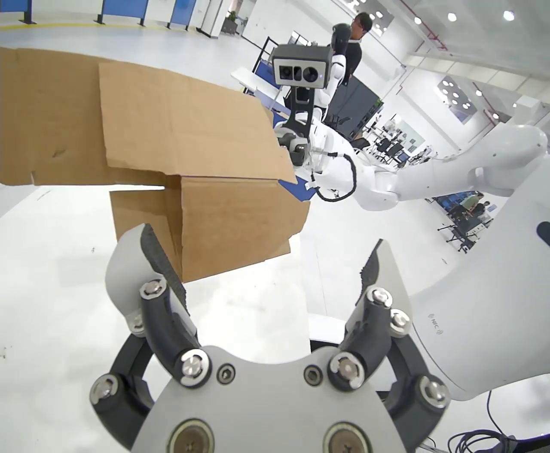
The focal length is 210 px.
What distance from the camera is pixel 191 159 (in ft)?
0.429

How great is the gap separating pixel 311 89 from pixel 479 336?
45.3 centimetres

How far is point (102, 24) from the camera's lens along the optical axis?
9.095 ft

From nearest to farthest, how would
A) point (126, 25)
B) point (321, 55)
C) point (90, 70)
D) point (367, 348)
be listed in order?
point (367, 348)
point (90, 70)
point (321, 55)
point (126, 25)

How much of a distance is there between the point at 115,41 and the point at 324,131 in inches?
158.89

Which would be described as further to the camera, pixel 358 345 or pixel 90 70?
pixel 90 70

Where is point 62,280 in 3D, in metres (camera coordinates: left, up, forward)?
(0.304, -0.071, 0.286)

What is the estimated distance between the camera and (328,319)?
94.8cm

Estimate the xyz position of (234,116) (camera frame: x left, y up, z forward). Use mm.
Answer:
(26, 91, 160)

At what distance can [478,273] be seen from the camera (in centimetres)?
33.4

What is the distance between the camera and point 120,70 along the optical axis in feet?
0.364

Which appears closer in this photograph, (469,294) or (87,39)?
(469,294)

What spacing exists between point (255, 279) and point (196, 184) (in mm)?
369

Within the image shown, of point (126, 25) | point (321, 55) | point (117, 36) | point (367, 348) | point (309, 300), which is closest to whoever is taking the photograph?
point (367, 348)

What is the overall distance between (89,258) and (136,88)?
326mm

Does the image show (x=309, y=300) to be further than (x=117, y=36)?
No

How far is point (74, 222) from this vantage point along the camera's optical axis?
34.4cm

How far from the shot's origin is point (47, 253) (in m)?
0.294

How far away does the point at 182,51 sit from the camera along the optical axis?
150.23 inches

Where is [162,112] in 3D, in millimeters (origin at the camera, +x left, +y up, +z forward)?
(65, 75, 124)

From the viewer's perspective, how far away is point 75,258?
0.311 meters

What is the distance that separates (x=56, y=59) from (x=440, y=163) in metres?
0.671

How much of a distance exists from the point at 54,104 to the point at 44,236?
1.075ft
